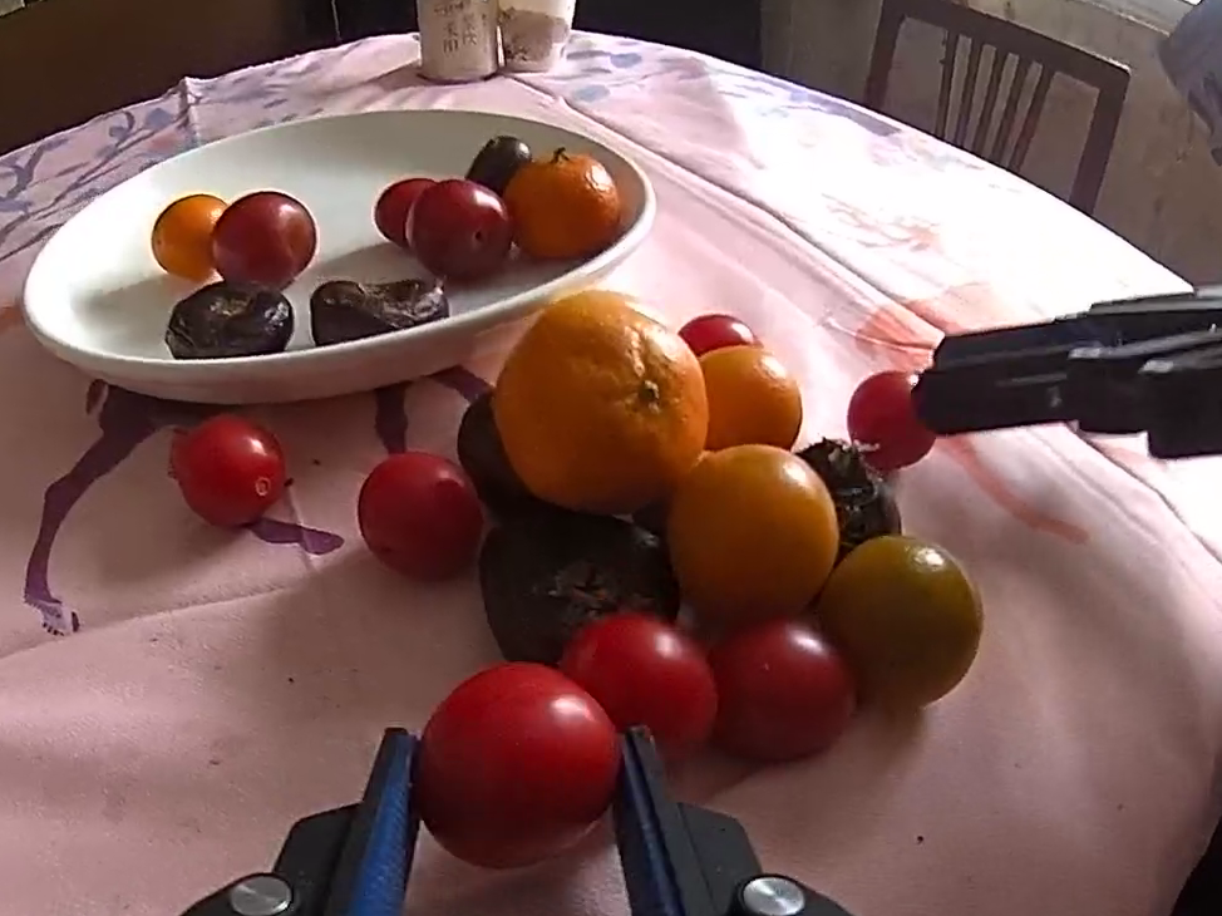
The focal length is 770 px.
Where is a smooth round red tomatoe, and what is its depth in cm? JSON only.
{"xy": [516, 761], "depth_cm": 10.7}
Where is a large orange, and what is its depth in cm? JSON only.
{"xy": [601, 400], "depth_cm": 15.0}
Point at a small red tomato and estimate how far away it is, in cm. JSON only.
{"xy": [886, 419], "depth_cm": 20.0}
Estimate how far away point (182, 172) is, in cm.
33.3
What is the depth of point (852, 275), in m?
0.30
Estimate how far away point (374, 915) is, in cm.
7.9
